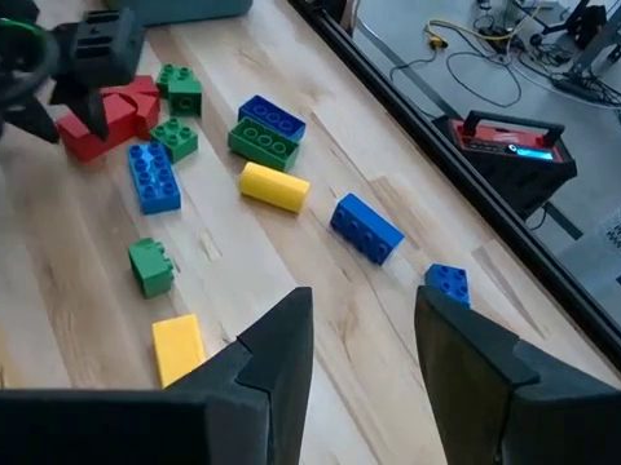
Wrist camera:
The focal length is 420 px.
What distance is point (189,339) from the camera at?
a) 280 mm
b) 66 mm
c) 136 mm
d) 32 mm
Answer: a
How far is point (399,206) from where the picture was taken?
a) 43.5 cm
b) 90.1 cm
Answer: a
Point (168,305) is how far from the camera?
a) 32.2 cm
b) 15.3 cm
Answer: a
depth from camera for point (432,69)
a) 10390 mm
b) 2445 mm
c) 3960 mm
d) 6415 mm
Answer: b
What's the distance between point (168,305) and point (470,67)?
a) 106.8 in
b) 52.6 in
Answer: a
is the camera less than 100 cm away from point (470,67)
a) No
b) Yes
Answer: a
